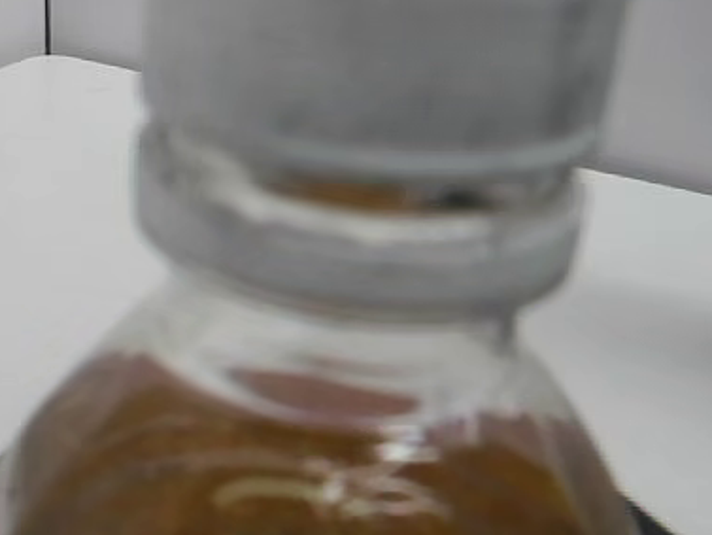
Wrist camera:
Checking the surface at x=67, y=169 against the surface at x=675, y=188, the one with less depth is the surface at x=67, y=169.
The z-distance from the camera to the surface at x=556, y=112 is 0.648 m.
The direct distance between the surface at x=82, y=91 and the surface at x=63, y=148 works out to 0.113 m.
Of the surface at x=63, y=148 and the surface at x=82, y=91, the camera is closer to the surface at x=63, y=148.
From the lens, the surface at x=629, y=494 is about 0.358 m away.
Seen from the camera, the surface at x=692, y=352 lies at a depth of 0.456 m.
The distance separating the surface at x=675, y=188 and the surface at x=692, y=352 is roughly 0.220 m.
